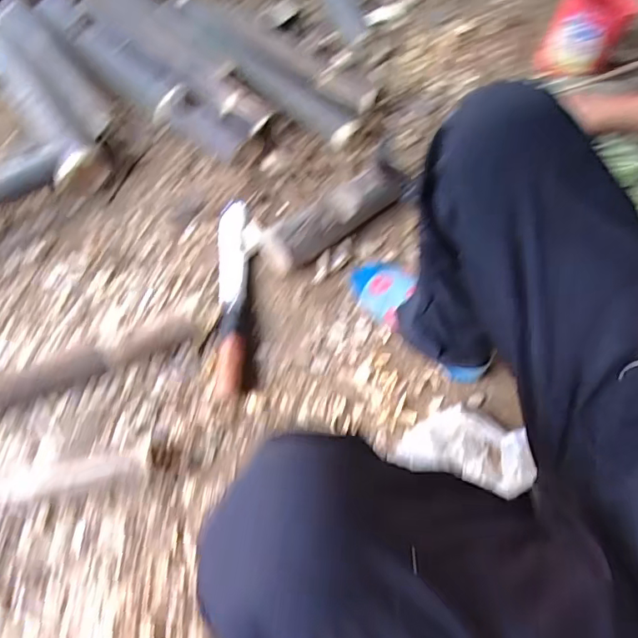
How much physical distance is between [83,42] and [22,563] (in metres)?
0.909

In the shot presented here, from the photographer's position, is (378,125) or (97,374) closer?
(97,374)

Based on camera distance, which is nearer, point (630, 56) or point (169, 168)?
point (169, 168)

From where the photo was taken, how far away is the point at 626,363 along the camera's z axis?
0.386 m

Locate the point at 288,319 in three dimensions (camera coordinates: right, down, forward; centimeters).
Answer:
(-4.5, -0.1, 77.7)

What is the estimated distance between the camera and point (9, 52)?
921 mm

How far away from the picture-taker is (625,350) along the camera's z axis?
384mm

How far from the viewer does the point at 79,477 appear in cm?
61.1

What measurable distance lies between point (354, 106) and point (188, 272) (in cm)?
49.4

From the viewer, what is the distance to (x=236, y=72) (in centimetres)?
94.2

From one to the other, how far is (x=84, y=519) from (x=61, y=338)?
257 millimetres

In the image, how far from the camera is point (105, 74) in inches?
38.44

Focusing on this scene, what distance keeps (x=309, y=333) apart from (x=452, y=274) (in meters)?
0.333

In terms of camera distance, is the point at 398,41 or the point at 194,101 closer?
the point at 194,101

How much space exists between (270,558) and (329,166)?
0.774m

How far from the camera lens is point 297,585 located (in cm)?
24.2

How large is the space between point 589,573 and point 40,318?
781 mm

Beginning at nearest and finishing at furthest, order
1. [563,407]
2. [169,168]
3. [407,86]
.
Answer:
[563,407]
[169,168]
[407,86]

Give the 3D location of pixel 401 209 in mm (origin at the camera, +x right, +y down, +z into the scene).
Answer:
(142, -188, 852)

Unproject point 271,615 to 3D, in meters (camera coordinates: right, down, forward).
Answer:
(-0.021, 0.132, 0.241)

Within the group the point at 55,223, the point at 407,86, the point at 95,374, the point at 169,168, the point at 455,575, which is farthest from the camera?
the point at 407,86

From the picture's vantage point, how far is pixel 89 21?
99.7 cm

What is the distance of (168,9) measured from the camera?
1.012m
